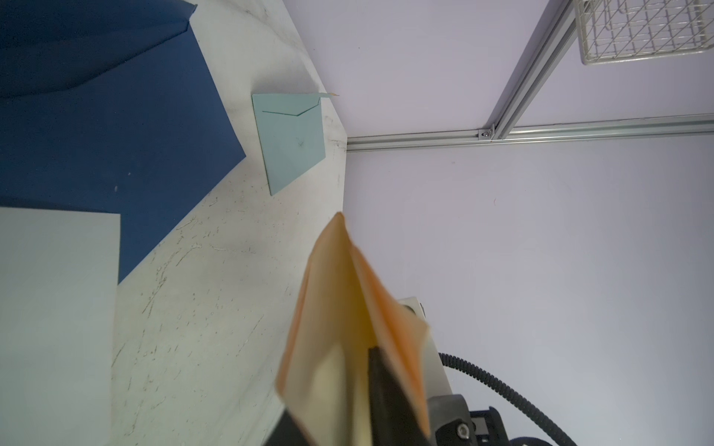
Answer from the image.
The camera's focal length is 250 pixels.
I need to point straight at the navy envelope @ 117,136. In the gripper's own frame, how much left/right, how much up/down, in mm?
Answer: left: 140 and up: 62
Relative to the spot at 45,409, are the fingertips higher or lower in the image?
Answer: higher
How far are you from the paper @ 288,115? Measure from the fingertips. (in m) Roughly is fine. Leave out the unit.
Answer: 0.34
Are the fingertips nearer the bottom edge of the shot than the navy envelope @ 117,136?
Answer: yes
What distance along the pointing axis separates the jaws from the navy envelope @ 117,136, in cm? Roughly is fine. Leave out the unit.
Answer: 9
